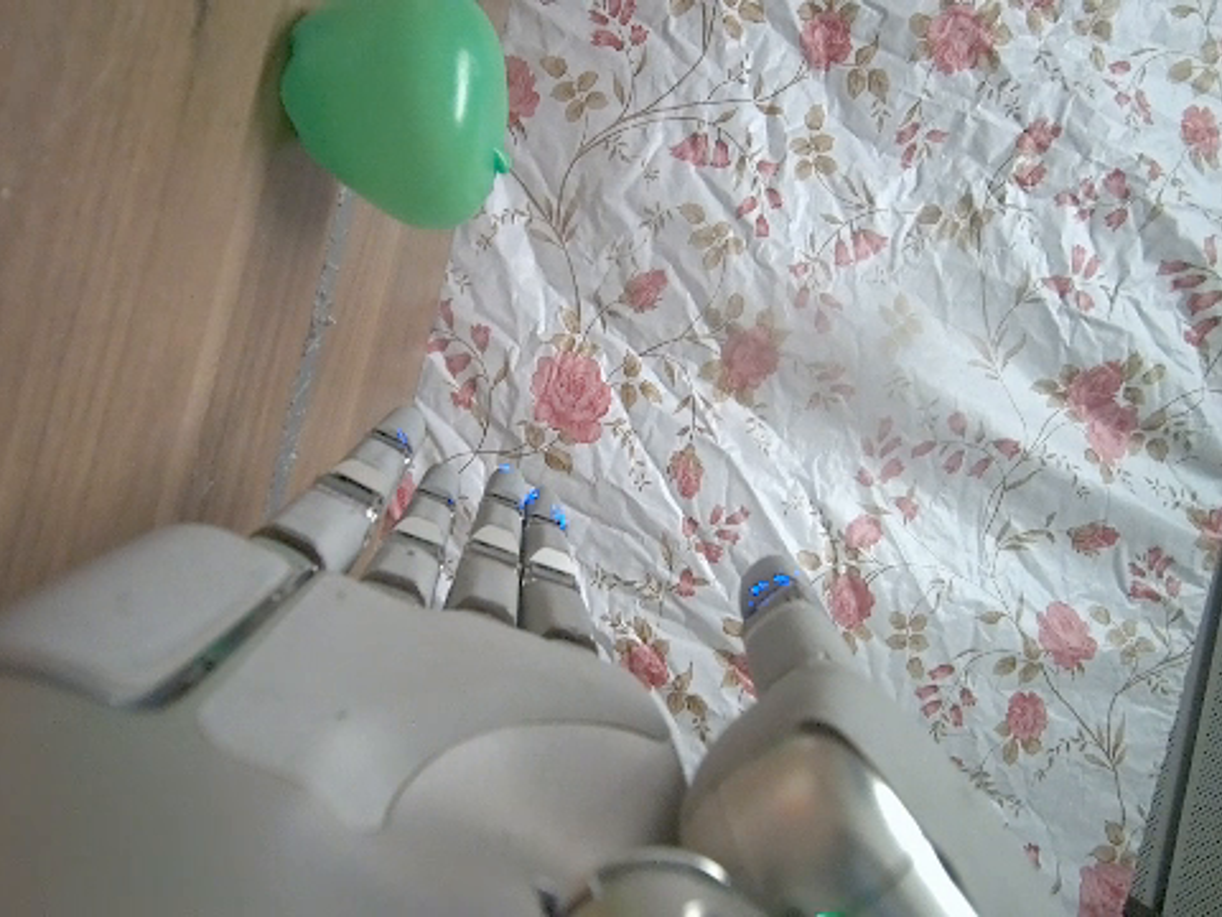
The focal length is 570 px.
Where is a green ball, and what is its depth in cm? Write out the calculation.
Position in the image: (395, 67)
Opposite edges: (288, 114), (505, 114)
Size in the image = 505 - 288 = 217 px
True size ~ 7.2 cm
Distance = focal length * true size / size in the image = 570 * 7.2 / 217 = 18.9 cm
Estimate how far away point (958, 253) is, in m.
0.544
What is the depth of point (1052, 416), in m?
0.562
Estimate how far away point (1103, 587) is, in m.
0.574
